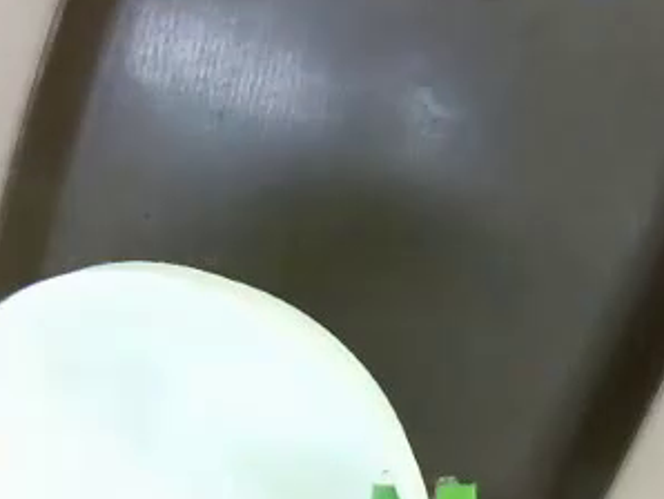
[request] distance camera the spot at pixel (406, 18)
[reply] From the viewpoint of this photo, the spot at pixel (406, 18) is 31.3 centimetres away.
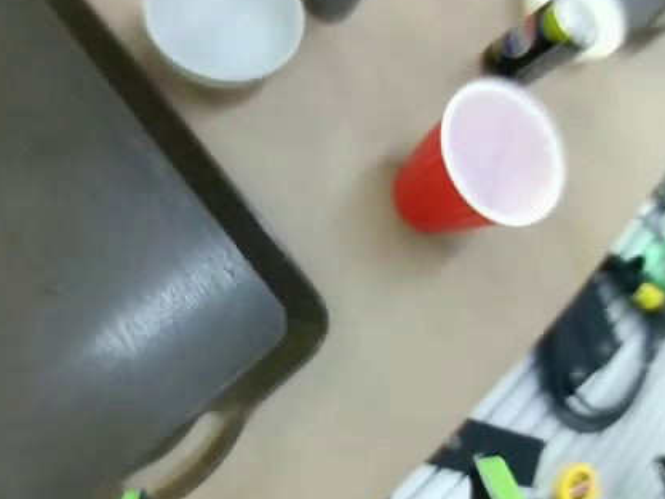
[request] distance camera the spot at pixel (175, 195)
[reply] From the viewpoint of this photo, the spot at pixel (175, 195) is 39.7 centimetres away.
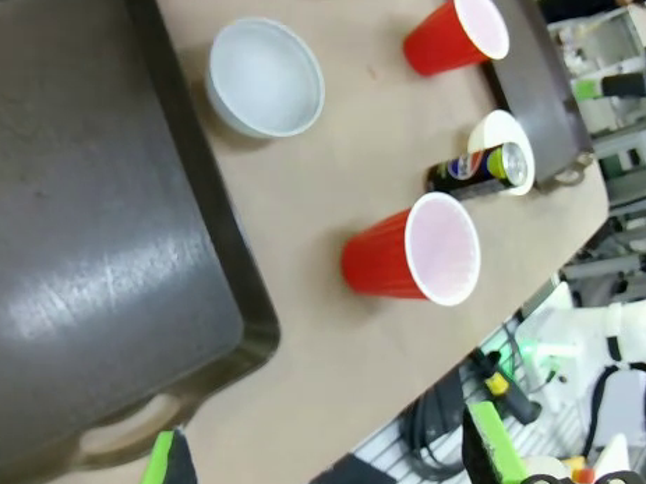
[request] distance camera the spot at pixel (205, 154)
[reply] From the viewpoint of this photo, the spot at pixel (205, 154) is 41.7 centimetres away.
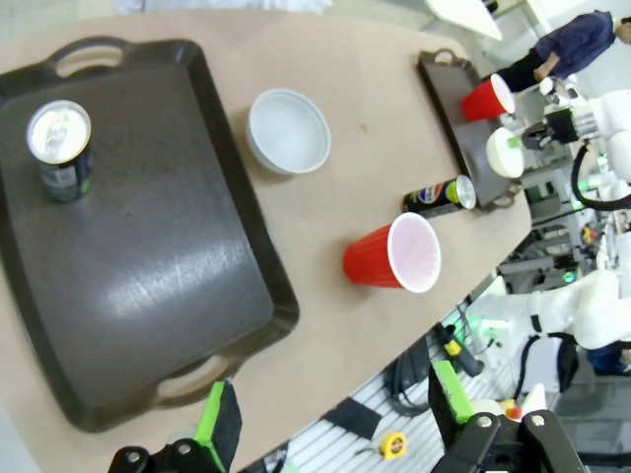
[request] distance camera the spot at pixel (313, 375)
[reply] From the viewpoint of this photo, the spot at pixel (313, 375) is 45.9 centimetres away.
